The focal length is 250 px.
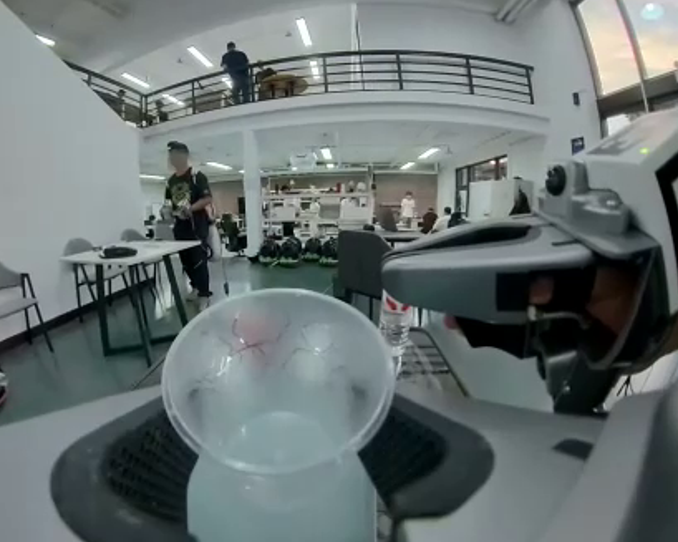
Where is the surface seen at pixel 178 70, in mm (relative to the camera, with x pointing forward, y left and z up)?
(4895, 4202, 5860)

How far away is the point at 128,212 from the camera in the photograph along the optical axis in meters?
2.290

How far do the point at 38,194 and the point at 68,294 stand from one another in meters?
0.976

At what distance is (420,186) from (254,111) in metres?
4.810

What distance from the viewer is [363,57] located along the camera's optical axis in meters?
3.749

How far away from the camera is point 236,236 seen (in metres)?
4.591

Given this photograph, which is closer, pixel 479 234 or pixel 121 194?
pixel 479 234

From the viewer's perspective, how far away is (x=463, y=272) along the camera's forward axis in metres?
0.113

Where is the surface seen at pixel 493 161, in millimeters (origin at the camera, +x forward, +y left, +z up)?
(5863, -3993, 2642)

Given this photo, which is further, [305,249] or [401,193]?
[401,193]

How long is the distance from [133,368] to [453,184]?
7685 mm

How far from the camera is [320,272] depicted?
11.834 feet

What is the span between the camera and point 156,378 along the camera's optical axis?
1.254 feet

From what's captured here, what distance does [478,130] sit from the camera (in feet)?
13.910

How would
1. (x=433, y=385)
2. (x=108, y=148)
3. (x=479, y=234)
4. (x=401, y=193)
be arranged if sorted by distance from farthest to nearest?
1. (x=401, y=193)
2. (x=108, y=148)
3. (x=433, y=385)
4. (x=479, y=234)

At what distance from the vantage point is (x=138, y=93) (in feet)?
11.013

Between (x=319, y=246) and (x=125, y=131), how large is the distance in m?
3.276

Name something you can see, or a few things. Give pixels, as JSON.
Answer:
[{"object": "clear cup", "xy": [280, 436]}]
